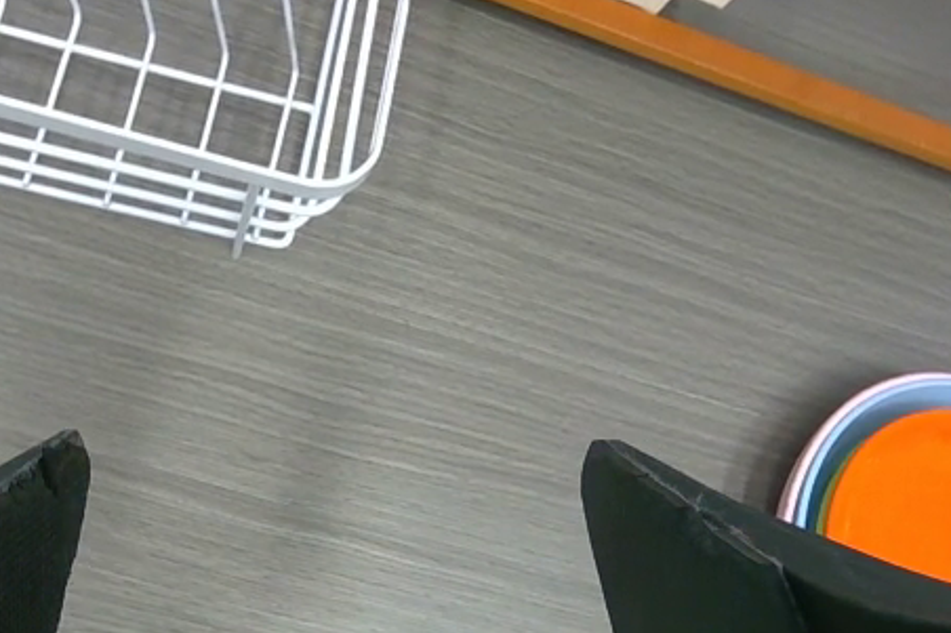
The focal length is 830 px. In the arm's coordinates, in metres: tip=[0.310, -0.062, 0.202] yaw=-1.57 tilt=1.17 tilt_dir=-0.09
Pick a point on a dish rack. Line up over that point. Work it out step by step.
Dish rack: at (146, 34)
Spot straight below the gripper: (246, 535)
Gap right in the picture ≈ -0.052 m
Gap up in the picture ≈ 0.212 m
Picture right, in the arm's axes = (cos(yaw), sin(yaw)) = (cos(-1.57), sin(-1.57)) = (0.001, -1.000)
Picture up, in the arm's axes = (-sin(yaw), cos(yaw)) = (1.000, 0.001)
Move = gap right × picture right + gap up × picture up = -0.052 × (0.001, -1.000) + 0.212 × (1.000, 0.001) = (0.212, 0.052) m
Target = tip + move = (0.310, -0.062) + (0.212, 0.052) = (0.522, -0.010) m
Distance to move = √(0.212² + 0.052²) = 0.218 m
Already lined up (within 0.02 m)? 0.218 ≥ 0.02, so no
